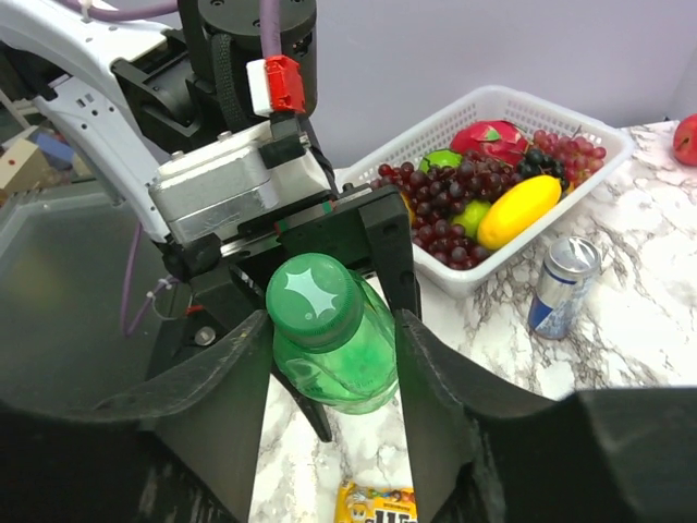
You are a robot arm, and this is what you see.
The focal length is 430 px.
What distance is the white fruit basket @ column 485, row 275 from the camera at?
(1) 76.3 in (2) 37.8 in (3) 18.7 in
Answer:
(3)
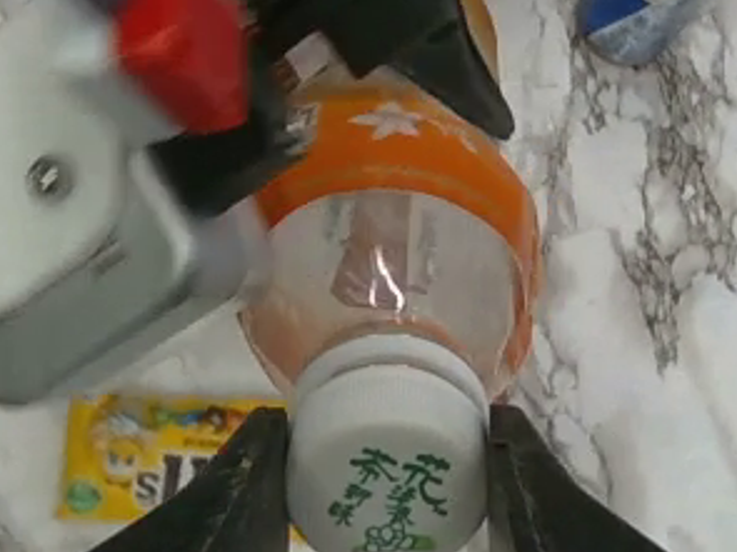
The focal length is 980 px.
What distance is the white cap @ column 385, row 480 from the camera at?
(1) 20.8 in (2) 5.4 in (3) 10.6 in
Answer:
(2)
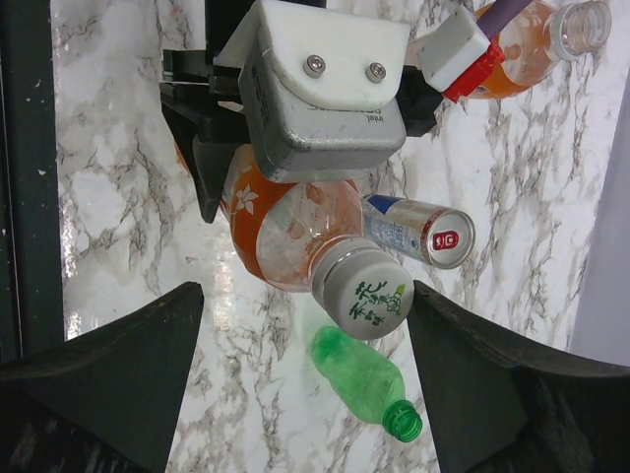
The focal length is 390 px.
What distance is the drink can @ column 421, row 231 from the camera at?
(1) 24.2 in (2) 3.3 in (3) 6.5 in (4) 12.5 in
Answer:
(4)
